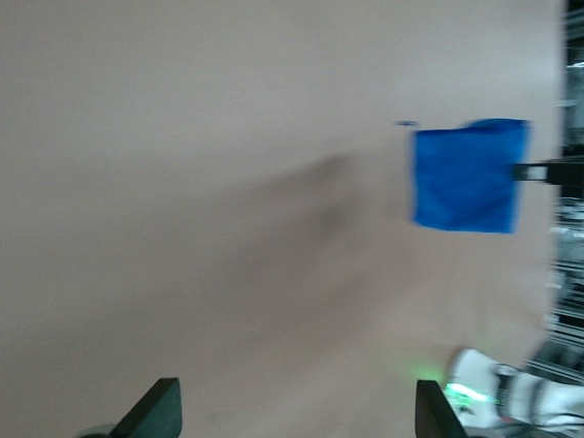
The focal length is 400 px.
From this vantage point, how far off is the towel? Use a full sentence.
The distance between the lens and the towel is 21.0 inches.
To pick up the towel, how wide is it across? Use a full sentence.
In reality, the towel is 5.7 inches wide.
